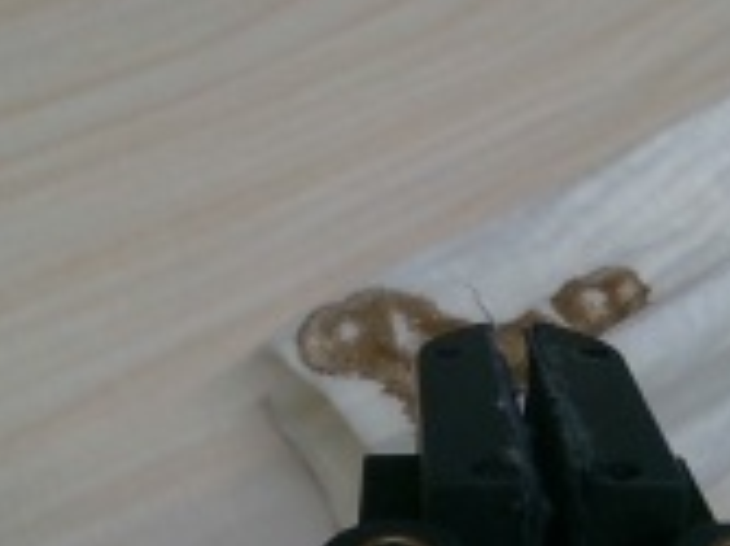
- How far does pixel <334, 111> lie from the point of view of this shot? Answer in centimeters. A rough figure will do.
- about 23 centimetres
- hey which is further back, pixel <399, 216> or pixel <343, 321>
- pixel <399, 216>
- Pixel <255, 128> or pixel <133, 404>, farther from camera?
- pixel <255, 128>
